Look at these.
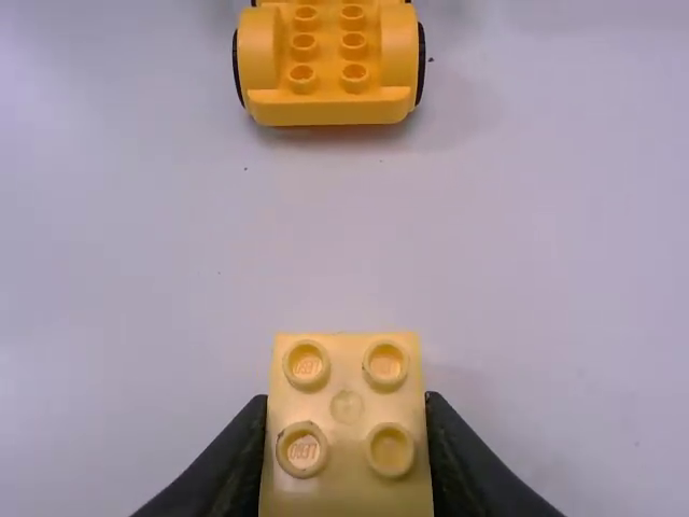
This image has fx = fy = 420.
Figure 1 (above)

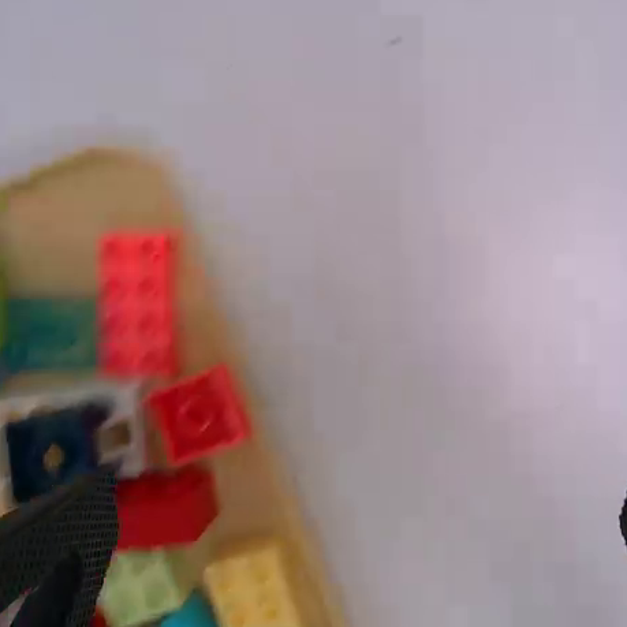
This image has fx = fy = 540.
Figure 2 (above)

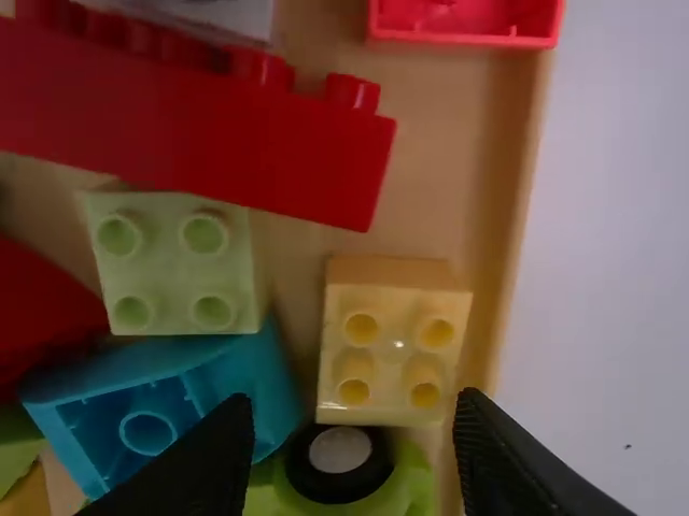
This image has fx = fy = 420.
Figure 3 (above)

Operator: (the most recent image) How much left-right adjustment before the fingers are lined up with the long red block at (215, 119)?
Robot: Left 0.9 in
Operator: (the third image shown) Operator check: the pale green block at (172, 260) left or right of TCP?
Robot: Left
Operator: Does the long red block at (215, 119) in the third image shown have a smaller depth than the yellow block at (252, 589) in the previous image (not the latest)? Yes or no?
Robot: Yes
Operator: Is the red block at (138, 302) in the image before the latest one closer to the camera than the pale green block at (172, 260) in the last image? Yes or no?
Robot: No
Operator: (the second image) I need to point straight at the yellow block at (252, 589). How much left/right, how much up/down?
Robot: Left 2.0 in, down 5.2 in
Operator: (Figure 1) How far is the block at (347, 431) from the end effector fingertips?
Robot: 0.5 in
